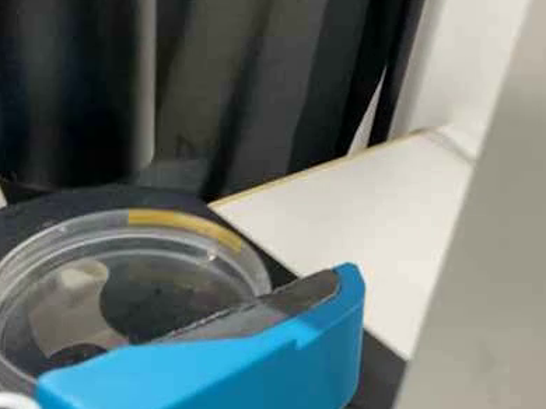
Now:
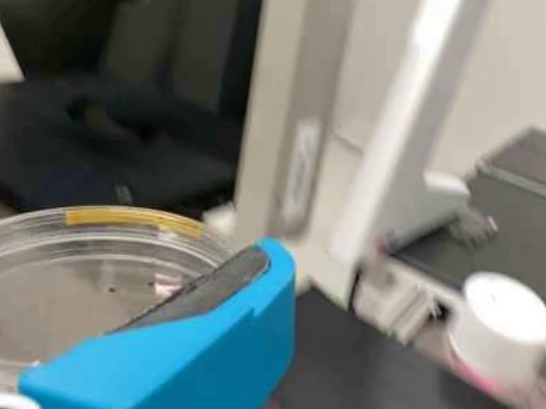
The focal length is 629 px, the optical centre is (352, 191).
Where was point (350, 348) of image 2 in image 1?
out of view
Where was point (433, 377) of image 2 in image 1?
out of view
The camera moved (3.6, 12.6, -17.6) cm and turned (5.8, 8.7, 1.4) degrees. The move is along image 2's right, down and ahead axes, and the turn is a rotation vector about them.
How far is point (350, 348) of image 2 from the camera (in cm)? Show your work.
Same point in image 1: out of view, so can't triangulate
Depth by eye ≈ 28.9 cm
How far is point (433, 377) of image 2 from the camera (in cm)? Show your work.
Same point in image 1: out of view, so can't triangulate
Depth by eye ≈ 28.4 cm
